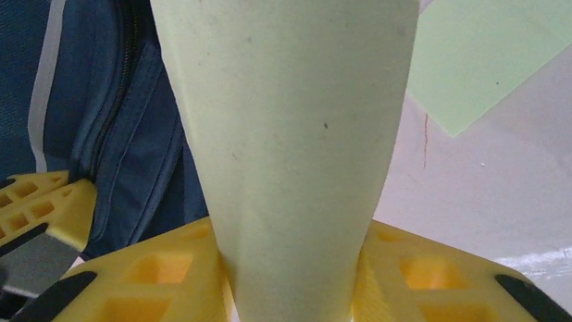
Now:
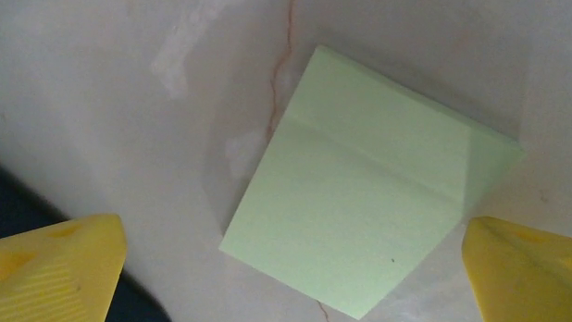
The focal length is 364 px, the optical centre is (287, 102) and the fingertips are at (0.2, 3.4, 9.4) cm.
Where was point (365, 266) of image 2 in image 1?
[475, 86]
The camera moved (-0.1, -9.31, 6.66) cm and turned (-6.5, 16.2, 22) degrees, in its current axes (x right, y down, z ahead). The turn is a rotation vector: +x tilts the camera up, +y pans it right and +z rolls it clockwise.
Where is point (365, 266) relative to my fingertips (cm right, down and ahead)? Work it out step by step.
Match in image 1: (475, 86)
Lens distortion: small
Corrected for the turn = (475, 86) rotated by (6.5, -16.2, -22) degrees = (338, 2)
Disparity in y = 2 − 266 = -264 px
Pixels from centre = 2 − 102 = -100 px
Depth = (focal length × move down − pixels from centre × move ahead) / disparity = (364 × (-9.31) − (-100) × 6.66) / (-264) = (-3388.84 − (-666)) / (-264) = -2722.84 / (-264) = 10.3 cm
Right of the camera = (x − centre x) × depth / focal length = (365 − 287) × 10.3 / 364 = 2.2 cm
Down from the camera = (y − centre y) × depth / focal length = (266 − 102) × 10.3 / 364 = 4.6 cm
From the fingertips = (right, down, depth) − fingertips = (2.2, 4.6, 10.3) − (0.2, 3.4, 9.4) = (2.0, 1.2, 0.9) cm
If I closed now, would that point be between the fingertips? maybe
